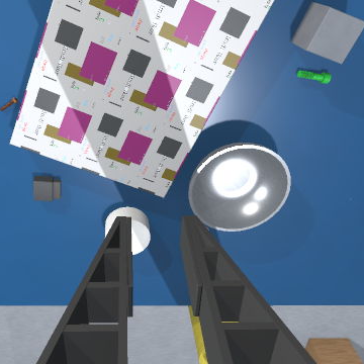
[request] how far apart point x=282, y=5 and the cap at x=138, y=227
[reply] 9.4 in
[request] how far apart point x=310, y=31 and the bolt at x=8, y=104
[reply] 10.3 in
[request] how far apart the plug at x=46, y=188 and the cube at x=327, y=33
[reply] 11.0 in
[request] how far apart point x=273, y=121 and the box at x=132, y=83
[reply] 5.7 in
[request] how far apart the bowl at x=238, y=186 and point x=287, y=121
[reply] 3.1 in
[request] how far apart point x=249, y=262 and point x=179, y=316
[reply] 41.5 in
